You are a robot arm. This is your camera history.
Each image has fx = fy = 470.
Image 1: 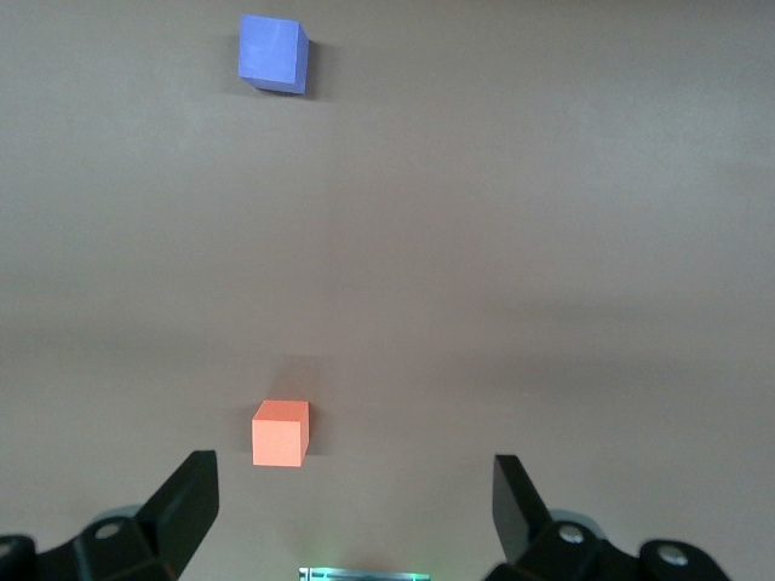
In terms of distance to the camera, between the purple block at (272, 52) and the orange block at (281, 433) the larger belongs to the orange block.
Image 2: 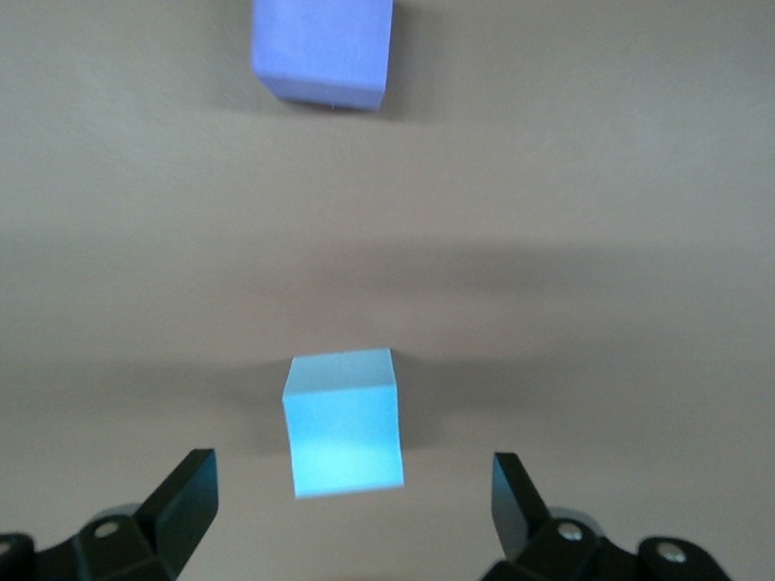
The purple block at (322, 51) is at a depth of 21 cm.
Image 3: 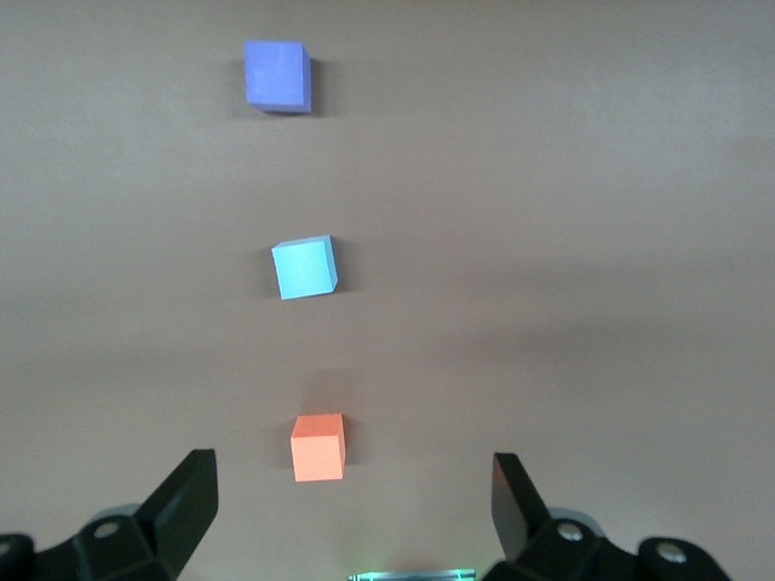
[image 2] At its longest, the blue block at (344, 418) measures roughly 8 cm.
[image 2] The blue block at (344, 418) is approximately 6 cm in width.
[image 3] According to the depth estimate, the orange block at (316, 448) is 59 cm from the camera.
